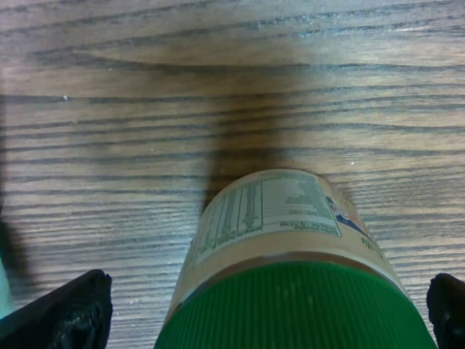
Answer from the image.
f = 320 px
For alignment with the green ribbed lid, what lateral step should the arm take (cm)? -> 0.3 cm right.
